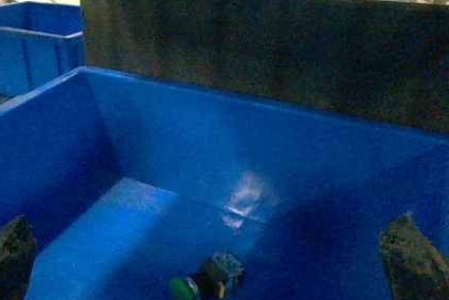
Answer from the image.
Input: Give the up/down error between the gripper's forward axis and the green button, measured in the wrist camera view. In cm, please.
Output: 27 cm down
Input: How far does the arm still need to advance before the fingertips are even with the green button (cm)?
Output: 23 cm
